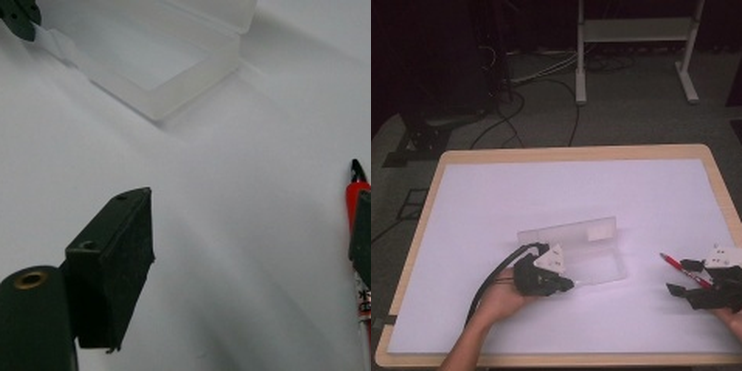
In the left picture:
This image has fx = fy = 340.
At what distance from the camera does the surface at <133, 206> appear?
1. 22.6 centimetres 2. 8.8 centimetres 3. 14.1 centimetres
2
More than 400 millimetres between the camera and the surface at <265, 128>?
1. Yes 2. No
2
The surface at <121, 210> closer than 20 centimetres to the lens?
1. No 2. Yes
2
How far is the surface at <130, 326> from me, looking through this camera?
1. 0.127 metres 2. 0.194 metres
1
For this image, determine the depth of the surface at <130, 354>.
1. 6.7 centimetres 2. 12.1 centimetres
2
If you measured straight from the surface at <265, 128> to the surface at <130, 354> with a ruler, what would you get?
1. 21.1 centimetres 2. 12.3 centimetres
2
